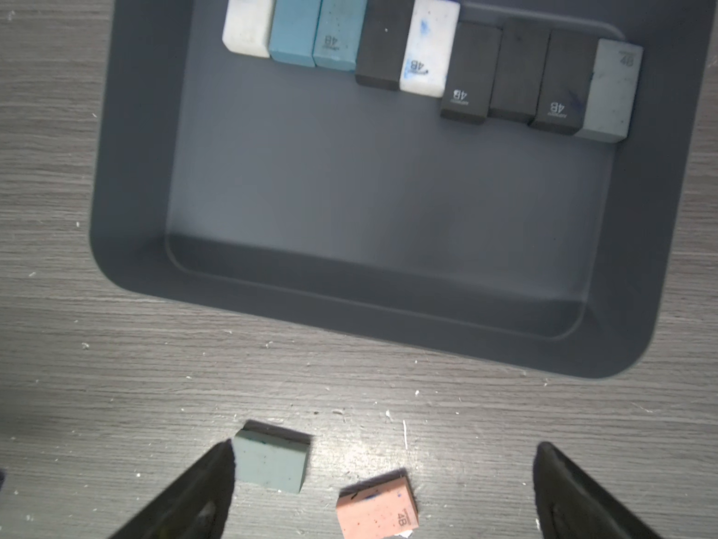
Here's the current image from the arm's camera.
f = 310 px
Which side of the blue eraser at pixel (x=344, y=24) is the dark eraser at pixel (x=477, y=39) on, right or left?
right
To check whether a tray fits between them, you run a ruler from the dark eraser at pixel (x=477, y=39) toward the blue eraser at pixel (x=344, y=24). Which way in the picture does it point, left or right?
left
